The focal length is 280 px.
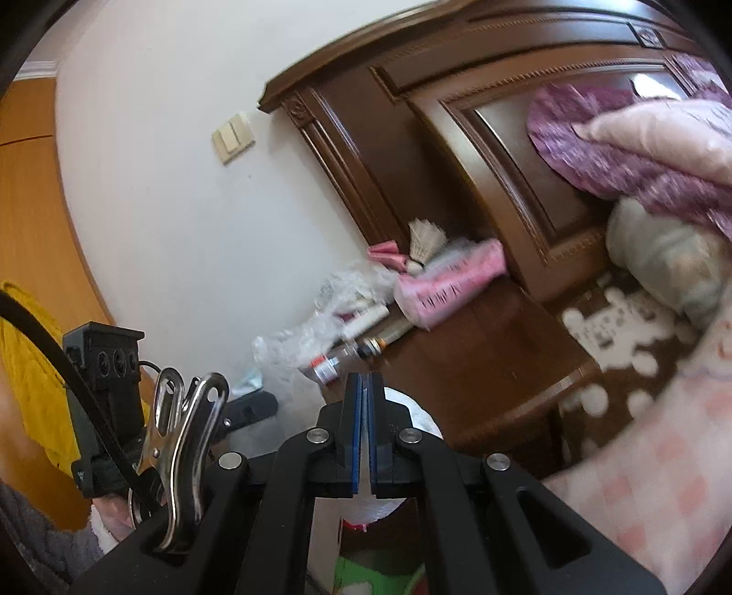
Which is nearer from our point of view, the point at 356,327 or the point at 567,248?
the point at 567,248

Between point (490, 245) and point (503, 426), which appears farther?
point (490, 245)

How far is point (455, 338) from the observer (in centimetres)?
27.7

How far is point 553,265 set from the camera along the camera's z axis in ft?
0.944

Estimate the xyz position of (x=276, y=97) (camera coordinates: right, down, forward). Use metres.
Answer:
(-0.160, -0.377, 0.385)

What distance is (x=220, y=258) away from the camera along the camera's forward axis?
0.576m

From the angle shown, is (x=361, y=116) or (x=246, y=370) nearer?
(x=361, y=116)

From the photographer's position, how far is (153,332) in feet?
2.232

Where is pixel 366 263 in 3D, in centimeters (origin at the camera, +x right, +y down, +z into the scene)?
(0.1, -7.3, 45.2)

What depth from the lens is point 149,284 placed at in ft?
2.039

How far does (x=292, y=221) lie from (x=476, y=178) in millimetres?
361

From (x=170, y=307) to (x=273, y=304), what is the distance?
1.074ft

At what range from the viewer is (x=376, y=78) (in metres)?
0.377

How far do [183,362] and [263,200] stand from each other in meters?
0.537

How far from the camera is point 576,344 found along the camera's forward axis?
0.171 meters

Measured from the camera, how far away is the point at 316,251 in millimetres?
553

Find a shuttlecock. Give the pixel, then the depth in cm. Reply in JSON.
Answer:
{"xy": [422, 240], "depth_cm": 42.3}

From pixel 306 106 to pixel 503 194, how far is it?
0.360 meters
